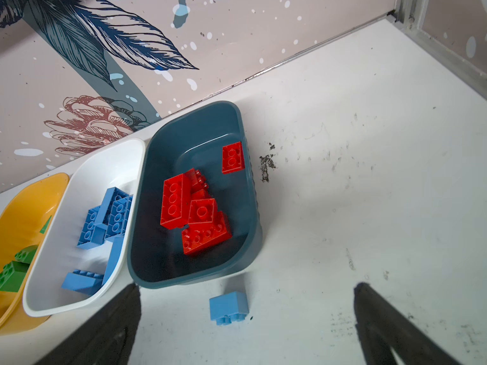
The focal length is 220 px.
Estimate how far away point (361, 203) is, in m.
0.253
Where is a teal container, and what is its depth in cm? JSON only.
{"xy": [185, 145], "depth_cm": 39.1}
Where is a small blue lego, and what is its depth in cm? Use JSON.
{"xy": [230, 304], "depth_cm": 21.8}
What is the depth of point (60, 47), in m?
0.409
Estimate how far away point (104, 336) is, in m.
0.071
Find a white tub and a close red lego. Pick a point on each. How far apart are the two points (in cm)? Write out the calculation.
White tub: pixel (113, 168), depth: about 41.9 cm
Close red lego: pixel (232, 151), depth: about 33.6 cm
Gap across the image: about 24.0 cm
Depth gap = 41.9 - 33.6 = 8.3 cm
Total distance = sqrt(gap across the image^2 + depth gap^2) = sqrt(24.0^2 + 8.3^2) = 25.4 cm
